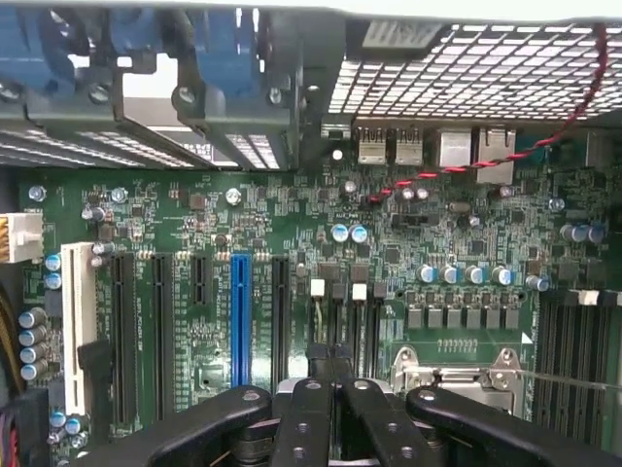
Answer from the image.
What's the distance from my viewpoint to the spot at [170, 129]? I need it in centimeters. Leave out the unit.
11.1
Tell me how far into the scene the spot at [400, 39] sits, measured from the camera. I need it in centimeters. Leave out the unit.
6.3
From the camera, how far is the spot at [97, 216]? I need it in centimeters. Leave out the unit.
19.3
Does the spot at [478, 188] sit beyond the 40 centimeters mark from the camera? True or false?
False.
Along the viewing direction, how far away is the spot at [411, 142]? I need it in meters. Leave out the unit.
0.183
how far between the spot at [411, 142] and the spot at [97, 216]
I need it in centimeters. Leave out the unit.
16.0
